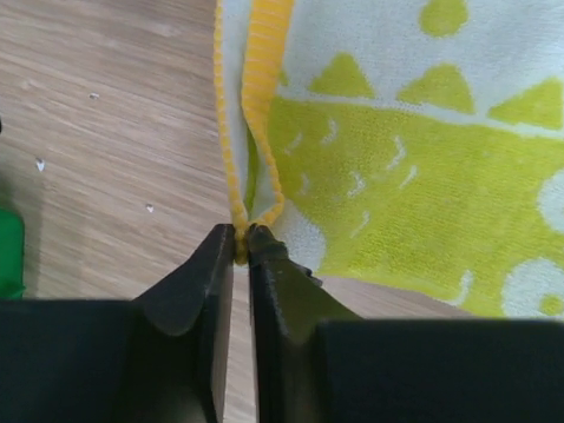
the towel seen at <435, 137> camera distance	0.16 m
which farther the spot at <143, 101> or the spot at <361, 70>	The spot at <143, 101>
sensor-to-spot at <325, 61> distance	0.16 m
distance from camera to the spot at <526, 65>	0.15 m
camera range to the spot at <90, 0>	0.20 m
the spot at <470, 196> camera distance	0.17 m
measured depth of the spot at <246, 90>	0.16 m
